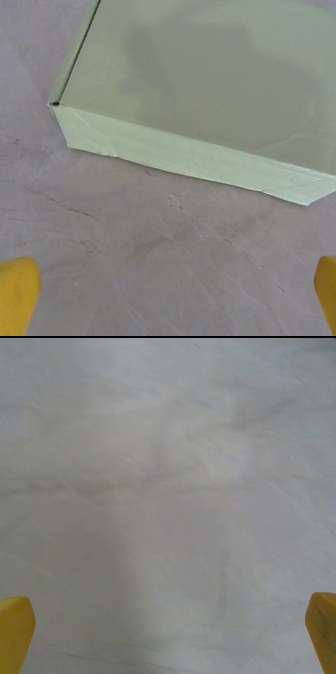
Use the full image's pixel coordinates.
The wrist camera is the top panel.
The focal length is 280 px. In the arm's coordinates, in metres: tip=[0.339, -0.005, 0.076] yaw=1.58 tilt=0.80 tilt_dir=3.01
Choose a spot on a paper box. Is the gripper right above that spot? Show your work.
Paper box: pixel (213, 98)
Spot straight below the gripper: (160, 270)
Gap right in the image: about 0.021 m
Gap up in the image: about 0.079 m
Image right, in the arm's axes = (cos(yaw), sin(yaw)) = (cos(1.58), sin(1.58)) = (-0.009, 1.000)
Image up, in the arm's axes = (-sin(yaw), cos(yaw)) = (-1.000, -0.009)
Move = gap right * image right + gap up * image up = 0.021 * (-0.009, 1.000) + 0.079 * (-1.000, -0.009) = (-0.079, 0.020) m
Goal = tip + move = (0.339, -0.005) + (-0.079, 0.020) = (0.260, 0.015) m
Length of the move = sqrt((-0.079)^2 + 0.020^2) = 0.081 m
Lined up (within 0.02 m)? 0.081 >= 0.02, so no
